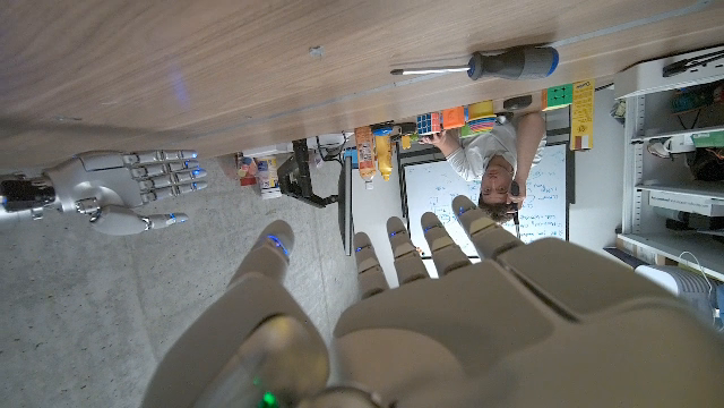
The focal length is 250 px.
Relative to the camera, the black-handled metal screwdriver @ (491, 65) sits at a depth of 313 millimetres.
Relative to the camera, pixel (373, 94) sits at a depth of 428 millimetres.
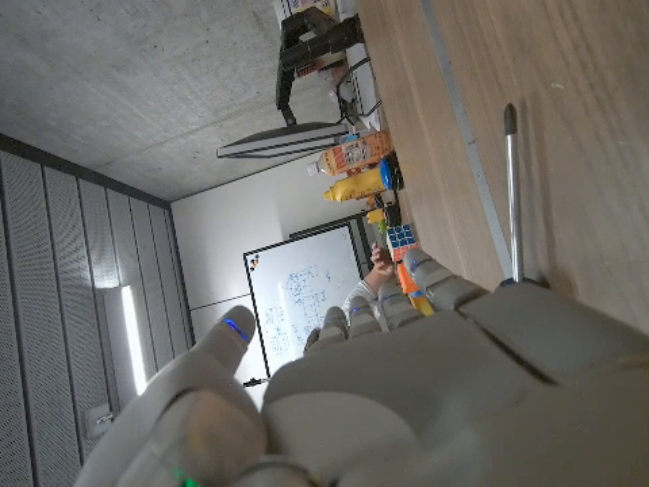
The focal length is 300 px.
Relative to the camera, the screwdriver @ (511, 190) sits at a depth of 198 millimetres.
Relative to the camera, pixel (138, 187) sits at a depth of 2063 millimetres.
